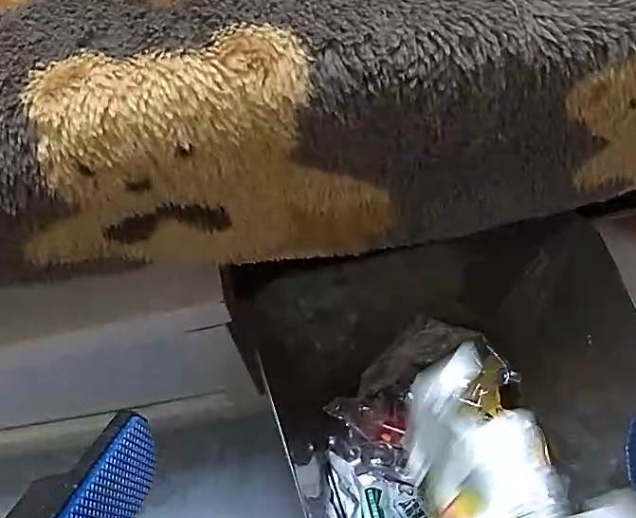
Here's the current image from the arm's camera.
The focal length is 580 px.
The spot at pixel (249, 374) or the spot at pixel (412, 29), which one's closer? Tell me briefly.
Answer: The spot at pixel (412, 29), by the look of it.
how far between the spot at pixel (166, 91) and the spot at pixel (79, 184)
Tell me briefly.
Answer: Looks like 3.8 cm.
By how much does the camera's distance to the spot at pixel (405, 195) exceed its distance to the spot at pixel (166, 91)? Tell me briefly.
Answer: About 5.6 cm.
